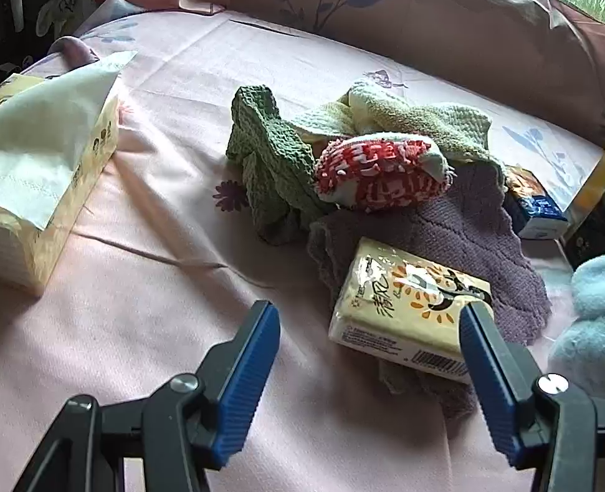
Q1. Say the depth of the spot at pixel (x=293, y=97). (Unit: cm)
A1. About 33.5 centimeters

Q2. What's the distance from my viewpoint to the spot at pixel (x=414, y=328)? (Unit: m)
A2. About 0.150 meters

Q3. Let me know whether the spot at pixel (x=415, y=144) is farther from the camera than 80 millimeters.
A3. Yes

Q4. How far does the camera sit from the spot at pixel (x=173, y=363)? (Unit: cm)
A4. About 15.4 centimeters

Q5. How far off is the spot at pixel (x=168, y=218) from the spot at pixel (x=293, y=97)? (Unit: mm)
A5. About 192 millimeters

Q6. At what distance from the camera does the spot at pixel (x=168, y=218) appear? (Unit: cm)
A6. About 20.1 centimeters

